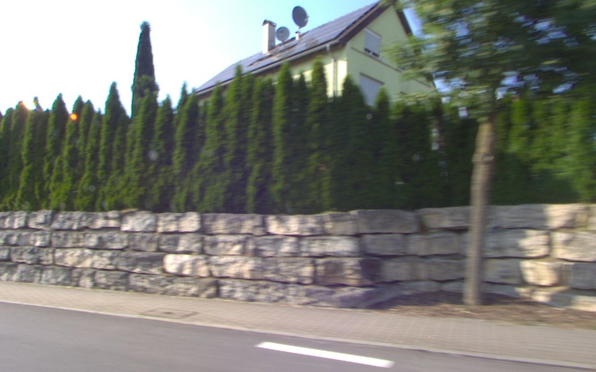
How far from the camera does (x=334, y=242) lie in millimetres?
8383

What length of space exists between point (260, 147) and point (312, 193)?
157 centimetres

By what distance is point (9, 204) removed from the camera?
39.9 feet

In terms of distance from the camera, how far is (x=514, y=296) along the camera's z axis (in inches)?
325

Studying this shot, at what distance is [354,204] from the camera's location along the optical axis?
917 centimetres

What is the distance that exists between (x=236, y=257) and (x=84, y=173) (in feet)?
18.1

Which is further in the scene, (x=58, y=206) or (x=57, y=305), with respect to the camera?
(x=58, y=206)

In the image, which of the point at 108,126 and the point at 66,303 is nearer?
the point at 66,303

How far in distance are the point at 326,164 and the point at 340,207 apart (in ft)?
2.98

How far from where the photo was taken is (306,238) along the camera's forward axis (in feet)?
28.3

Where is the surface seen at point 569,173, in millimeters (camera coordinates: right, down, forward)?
(4985, -186, 8789)

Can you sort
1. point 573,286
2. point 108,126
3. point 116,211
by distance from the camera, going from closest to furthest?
point 573,286
point 116,211
point 108,126

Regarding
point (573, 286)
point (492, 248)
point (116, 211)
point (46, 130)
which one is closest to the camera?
point (573, 286)

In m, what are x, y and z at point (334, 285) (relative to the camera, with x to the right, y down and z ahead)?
(0.67, 1.81, 8.25)

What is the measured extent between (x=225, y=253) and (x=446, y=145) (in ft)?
18.0

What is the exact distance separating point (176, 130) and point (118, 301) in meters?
4.33

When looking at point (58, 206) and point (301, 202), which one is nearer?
point (301, 202)

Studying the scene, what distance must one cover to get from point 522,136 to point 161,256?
310 inches

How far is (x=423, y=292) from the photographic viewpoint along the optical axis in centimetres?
859

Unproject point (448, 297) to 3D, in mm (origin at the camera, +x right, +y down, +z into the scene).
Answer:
(2765, 2008, 8358)

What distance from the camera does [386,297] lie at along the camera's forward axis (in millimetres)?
8100

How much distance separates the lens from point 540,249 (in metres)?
8.29

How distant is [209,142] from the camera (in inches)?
400
